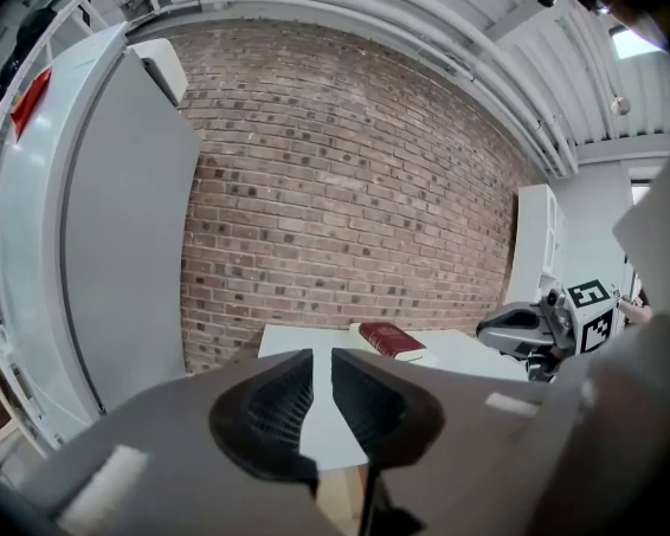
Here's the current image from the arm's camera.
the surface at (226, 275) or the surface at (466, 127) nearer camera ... The surface at (226, 275)
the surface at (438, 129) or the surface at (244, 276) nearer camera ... The surface at (244, 276)
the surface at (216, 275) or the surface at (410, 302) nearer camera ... The surface at (216, 275)
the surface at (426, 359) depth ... 58.1 cm
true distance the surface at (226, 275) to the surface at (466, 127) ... 172.8 cm
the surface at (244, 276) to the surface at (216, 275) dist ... 12.6 cm
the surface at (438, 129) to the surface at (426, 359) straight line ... 122.0 cm
